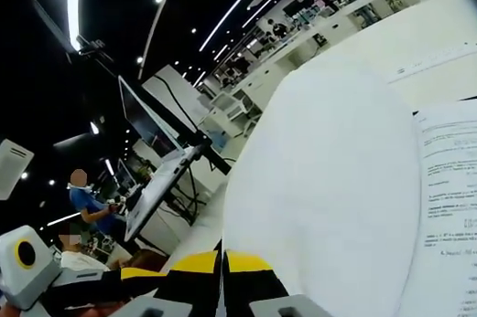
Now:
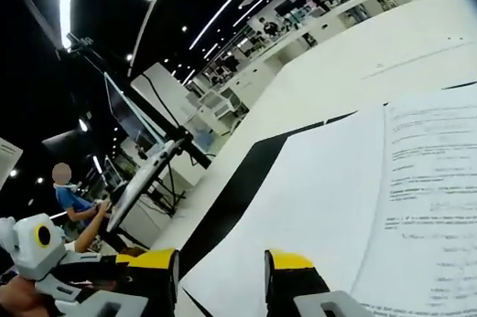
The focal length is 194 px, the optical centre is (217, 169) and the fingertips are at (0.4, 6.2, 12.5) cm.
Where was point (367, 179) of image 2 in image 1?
[401, 193]
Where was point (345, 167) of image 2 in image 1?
[376, 179]
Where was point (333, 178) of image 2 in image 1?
[365, 190]
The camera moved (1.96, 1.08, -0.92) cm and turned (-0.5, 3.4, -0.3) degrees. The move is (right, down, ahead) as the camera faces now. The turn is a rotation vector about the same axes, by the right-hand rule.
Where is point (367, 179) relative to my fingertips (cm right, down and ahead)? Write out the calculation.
Match in image 1: (401, 193)
Lens distortion: too large to triangulate
Estimated depth: about 14.2 cm
Right of the camera: about 14.1 cm
Down from the camera: about 1.0 cm
From the fingertips = (right, down, depth) - fingertips = (14.1, 1.0, 14.2) - (0.4, 6.2, 12.5) = (13.7, -5.2, 1.7) cm
Between the fingers? no
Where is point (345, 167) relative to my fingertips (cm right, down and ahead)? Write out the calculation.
Match in image 1: (376, 179)
Lens distortion: too large to triangulate
Estimated depth: about 17.6 cm
Right of the camera: about 13.8 cm
Down from the camera: about -0.1 cm
From the fingertips = (right, down, depth) - fingertips = (13.8, -0.1, 17.6) - (0.4, 6.2, 12.5) = (13.4, -6.3, 5.1) cm
Between the fingers? no
